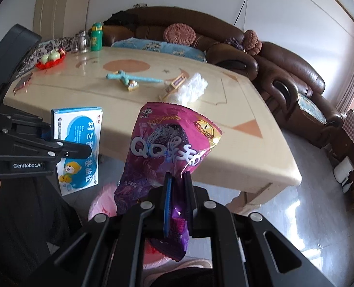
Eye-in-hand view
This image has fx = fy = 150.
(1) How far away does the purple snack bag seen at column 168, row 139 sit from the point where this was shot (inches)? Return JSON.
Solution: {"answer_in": 5.6}
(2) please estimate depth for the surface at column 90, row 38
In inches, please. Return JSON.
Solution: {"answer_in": 25.6}
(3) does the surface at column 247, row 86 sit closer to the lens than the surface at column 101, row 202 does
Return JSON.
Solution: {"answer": false}
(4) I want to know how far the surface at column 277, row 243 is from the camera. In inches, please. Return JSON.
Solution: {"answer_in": 1.7}
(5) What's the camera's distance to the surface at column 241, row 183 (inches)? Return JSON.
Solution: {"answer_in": 13.0}
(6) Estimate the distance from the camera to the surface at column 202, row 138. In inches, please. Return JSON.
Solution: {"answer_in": 5.6}
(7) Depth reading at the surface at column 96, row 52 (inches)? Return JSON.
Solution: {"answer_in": 27.5}
